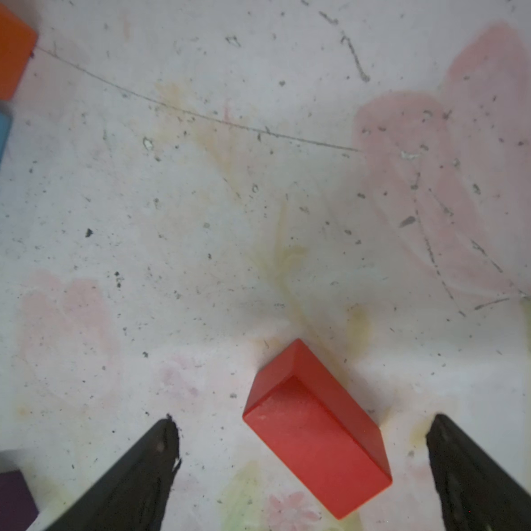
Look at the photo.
Quick one: fingertip distance to the red block, in cm?
1.8 cm.
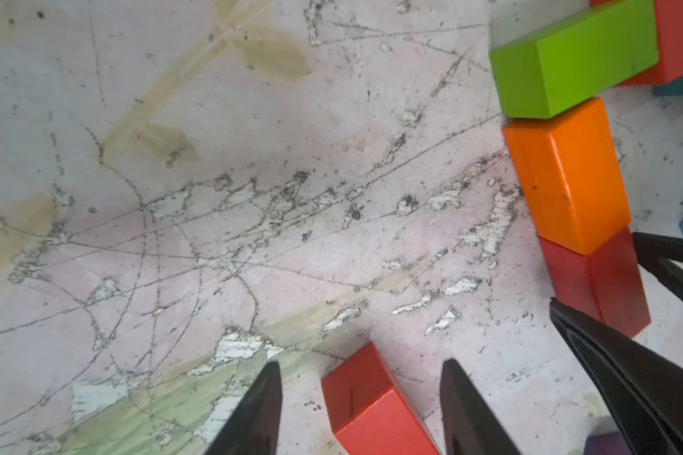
Quick one: fingertip distance to the orange brick near 561,150, in cm?
11.5 cm.
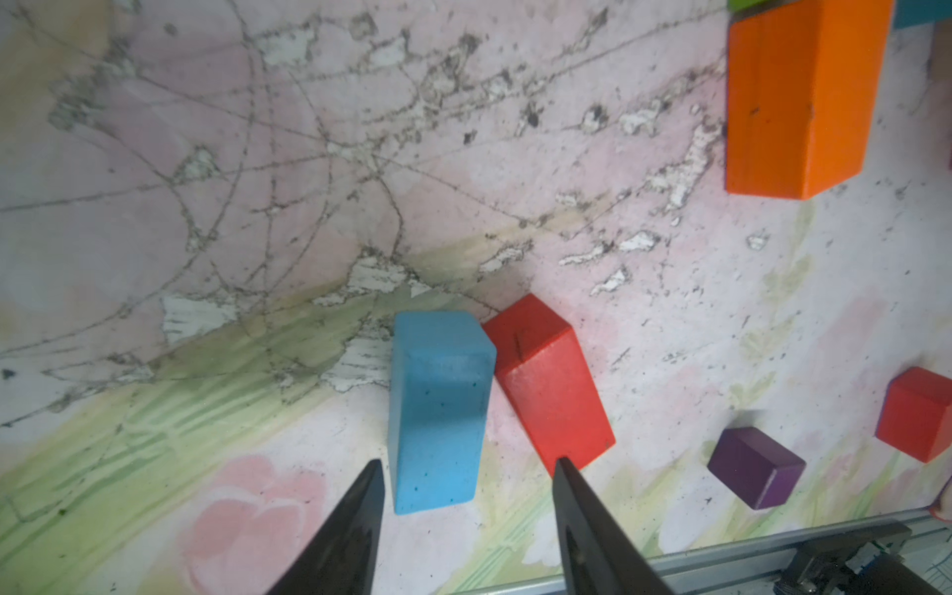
Quick one: fingertip distance to the orange painted wooden brick near 804,52, in cm?
16.0 cm.
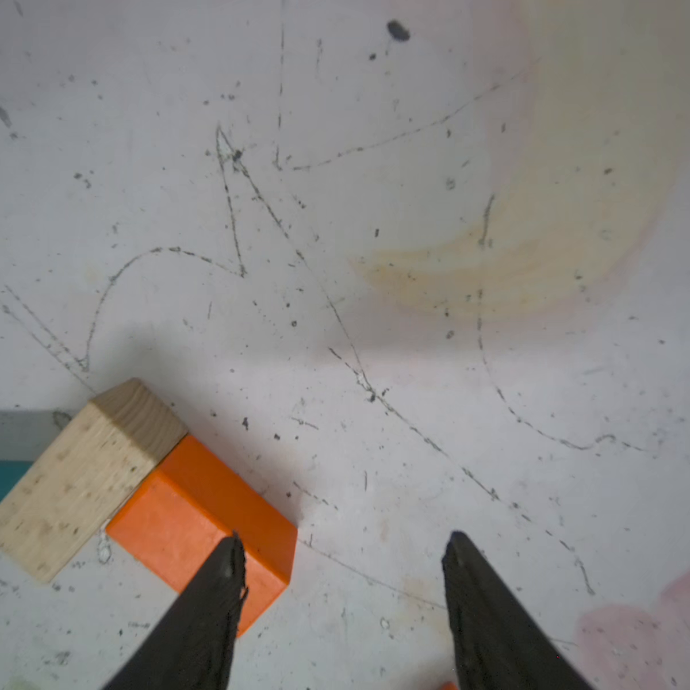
Quick one: fingertip distance to the orange block near 192,501, in cm?
6.0 cm.
